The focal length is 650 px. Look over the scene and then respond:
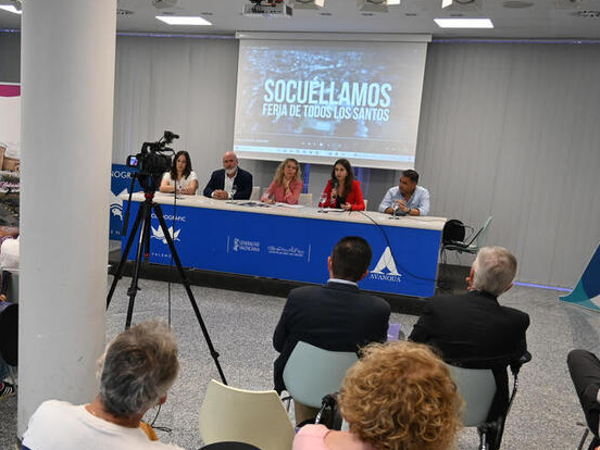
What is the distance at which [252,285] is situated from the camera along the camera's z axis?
7.42 metres

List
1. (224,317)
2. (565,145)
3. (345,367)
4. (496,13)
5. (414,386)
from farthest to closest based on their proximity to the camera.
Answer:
1. (565,145)
2. (496,13)
3. (224,317)
4. (345,367)
5. (414,386)

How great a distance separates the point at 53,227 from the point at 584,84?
793cm

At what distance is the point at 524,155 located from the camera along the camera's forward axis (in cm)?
941

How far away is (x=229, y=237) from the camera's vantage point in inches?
279

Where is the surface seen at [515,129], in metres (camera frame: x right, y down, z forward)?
(2.84, -1.25, 9.38)

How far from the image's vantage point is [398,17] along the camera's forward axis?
26.7 ft

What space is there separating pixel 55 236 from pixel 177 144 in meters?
7.86

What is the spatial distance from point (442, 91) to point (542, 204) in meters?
2.05

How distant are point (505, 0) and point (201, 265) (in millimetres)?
4034

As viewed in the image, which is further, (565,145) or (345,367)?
(565,145)

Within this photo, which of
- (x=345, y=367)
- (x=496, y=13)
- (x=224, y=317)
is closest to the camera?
(x=345, y=367)

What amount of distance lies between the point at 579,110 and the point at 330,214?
421 cm

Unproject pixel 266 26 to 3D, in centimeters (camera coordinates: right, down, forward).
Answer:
(-48, -269, 919)

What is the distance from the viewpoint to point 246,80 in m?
9.97

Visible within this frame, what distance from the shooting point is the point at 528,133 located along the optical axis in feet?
30.7

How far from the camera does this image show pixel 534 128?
30.6 feet

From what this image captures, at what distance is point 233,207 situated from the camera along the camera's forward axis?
23.3ft

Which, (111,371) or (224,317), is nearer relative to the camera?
(111,371)

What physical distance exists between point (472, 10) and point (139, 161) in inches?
174

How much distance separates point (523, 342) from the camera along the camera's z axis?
3206 millimetres

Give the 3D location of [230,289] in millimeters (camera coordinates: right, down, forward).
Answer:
(-779, 727, 7278)

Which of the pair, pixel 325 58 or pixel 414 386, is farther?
pixel 325 58
